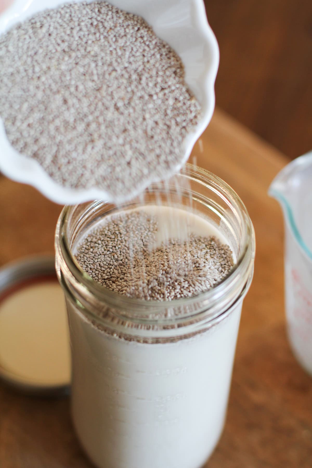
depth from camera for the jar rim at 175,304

12.2 inches

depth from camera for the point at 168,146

12.5 inches

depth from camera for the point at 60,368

18.0 inches

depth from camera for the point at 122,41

13.2 inches

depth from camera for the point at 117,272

13.4 inches

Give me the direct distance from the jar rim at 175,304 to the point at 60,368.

6.7 inches

